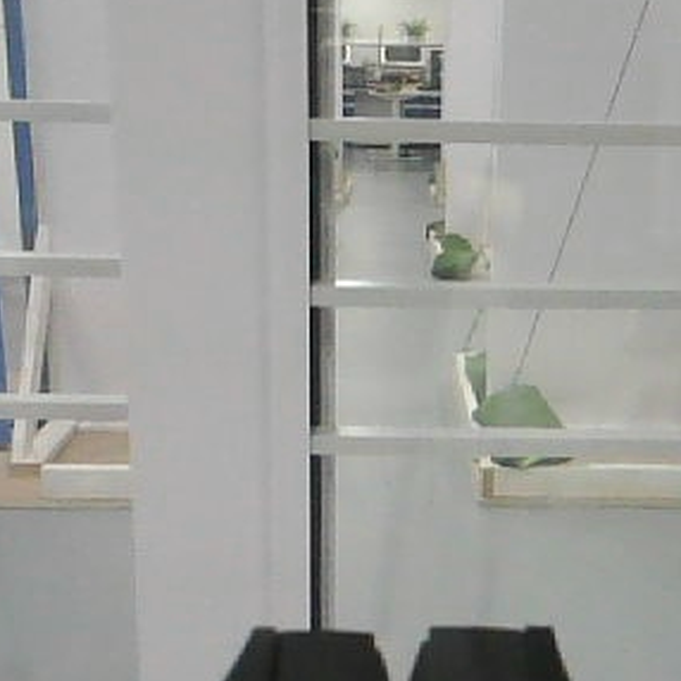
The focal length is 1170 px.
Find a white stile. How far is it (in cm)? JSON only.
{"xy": [215, 296], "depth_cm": 48.0}
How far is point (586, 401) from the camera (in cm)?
51.3
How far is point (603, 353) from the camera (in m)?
0.51
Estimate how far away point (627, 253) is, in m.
0.49
